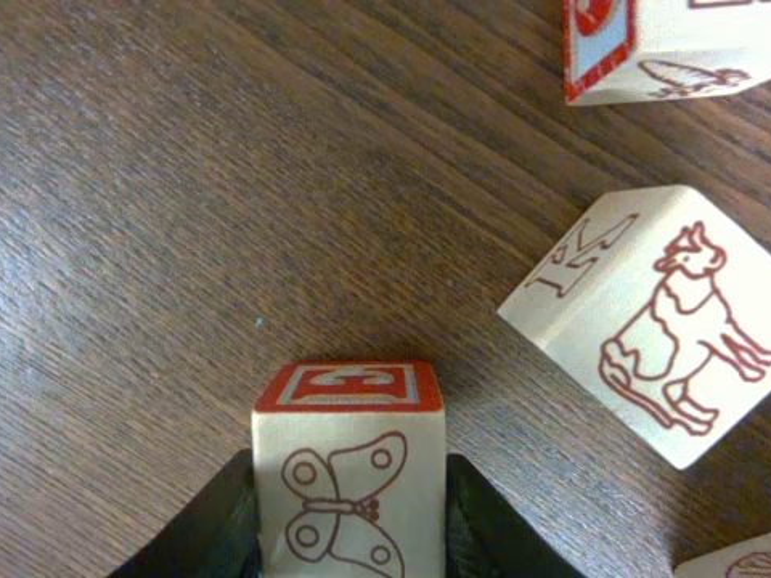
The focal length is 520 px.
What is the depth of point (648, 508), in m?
0.107
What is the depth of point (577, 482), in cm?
10.8
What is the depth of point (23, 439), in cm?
11.7
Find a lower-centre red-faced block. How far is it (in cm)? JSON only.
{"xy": [347, 415], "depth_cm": 8.1}
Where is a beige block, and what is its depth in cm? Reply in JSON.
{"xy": [659, 304], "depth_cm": 7.4}
